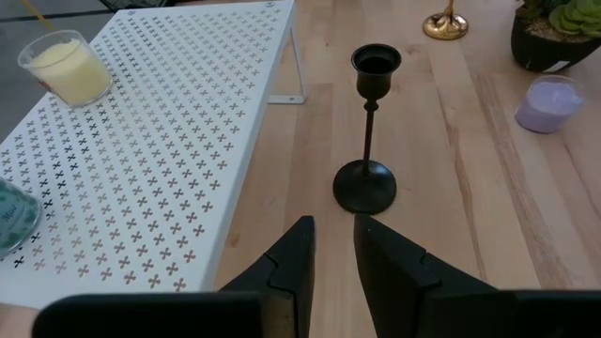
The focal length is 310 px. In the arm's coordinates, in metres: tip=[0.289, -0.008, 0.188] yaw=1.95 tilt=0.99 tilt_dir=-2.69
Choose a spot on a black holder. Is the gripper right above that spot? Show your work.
Black holder: pixel (363, 181)
Where the gripper would land: (338, 327)
Offset right in the picture ≈ 0.036 m
Offset up in the picture ≈ 0.140 m
Picture right, in the arm's axes = (cos(yaw), sin(yaw)) = (cos(1.95), sin(1.95)) = (-0.370, 0.929)
Picture up, in the arm's axes = (-sin(yaw), cos(yaw)) = (-0.929, -0.370)
Move = offset right × picture right + offset up × picture up = 0.036 × (-0.370, 0.929) + 0.140 × (-0.929, -0.370) = (-0.143, -0.018) m
Target = tip + move = (0.289, -0.008) + (-0.143, -0.018) = (0.146, -0.026) m
Length of the move = √((-0.143)² + (-0.018)²) = 0.144 m
Lined up (within 0.02 m)? 0.144 ≥ 0.02, so no
